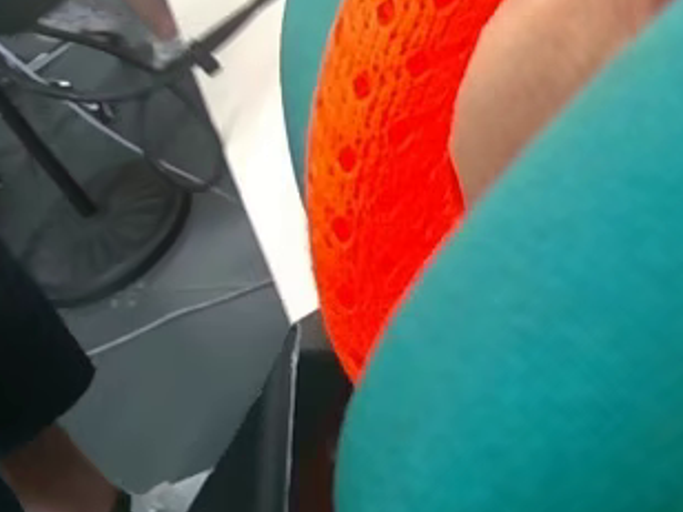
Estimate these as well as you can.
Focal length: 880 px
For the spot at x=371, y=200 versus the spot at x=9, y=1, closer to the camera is the spot at x=371, y=200.
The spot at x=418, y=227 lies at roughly 3 in from the camera.
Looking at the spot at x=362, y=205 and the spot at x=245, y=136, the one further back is the spot at x=245, y=136.
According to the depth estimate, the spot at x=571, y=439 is 2 in from the camera.
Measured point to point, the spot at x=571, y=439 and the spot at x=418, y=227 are 1 in apart.
